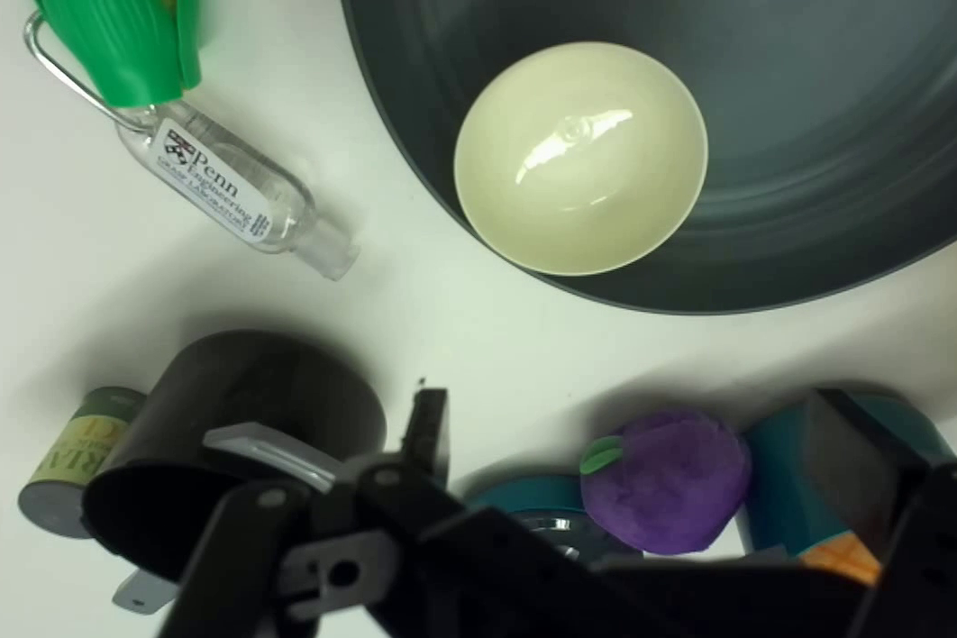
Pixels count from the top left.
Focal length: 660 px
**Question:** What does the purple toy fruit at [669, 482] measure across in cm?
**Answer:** I'd say 7 centimetres.

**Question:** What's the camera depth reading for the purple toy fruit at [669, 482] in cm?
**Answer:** About 33 centimetres.

